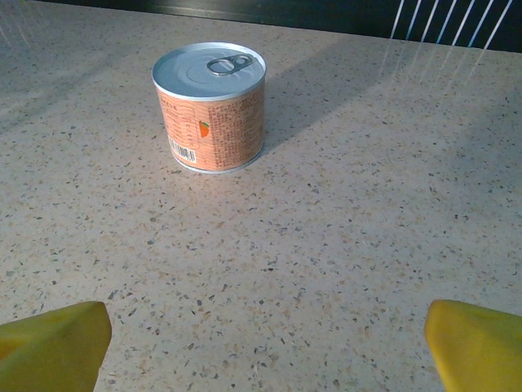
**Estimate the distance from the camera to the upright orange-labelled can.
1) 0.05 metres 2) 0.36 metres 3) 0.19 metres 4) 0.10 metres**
3) 0.19 metres

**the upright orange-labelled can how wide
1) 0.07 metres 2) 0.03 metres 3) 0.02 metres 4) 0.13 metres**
1) 0.07 metres

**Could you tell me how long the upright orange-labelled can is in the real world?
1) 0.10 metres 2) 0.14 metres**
1) 0.10 metres

